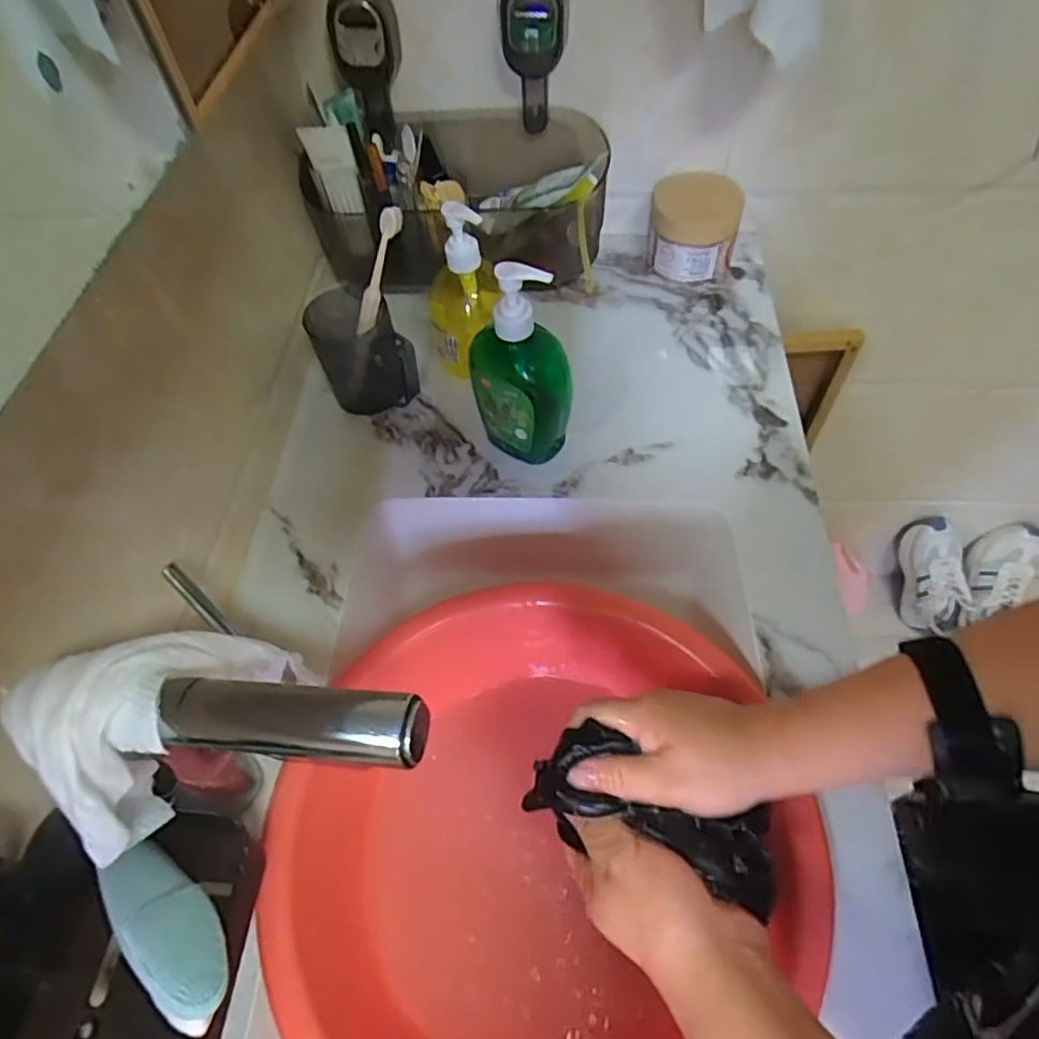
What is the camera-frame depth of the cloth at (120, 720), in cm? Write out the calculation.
Opposite edges: (66, 818), (298, 653)
True size parallel to the image plane ≈ 14.4 cm
Size in pixels = √((298 - 66)² + (818 - 653)²) = 285 px
Focal length ≈ 650 px
Depth = focal length × true size / size in pixels = 650 × 14.4 / 285 = 32.8 cm
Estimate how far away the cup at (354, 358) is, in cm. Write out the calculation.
Opposite edges: (335, 287), (391, 408)
True size parallel to the image plane ≈ 13.3 cm
Size in pixels = √((391 - 335)² + (408 - 287)²) = 133 px
Depth = focal length × true size / size in pixels = 650 × 13.3 / 133 = 65.0 cm
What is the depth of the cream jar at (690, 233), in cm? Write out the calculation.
Opposite edges: (696, 171), (696, 283)
True size parallel to the image plane ≈ 12.5 cm
Size in pixels = 283 - 171 = 112 px
Depth = focal length × true size / size in pixels = 650 × 12.5 / 112 = 72.5 cm
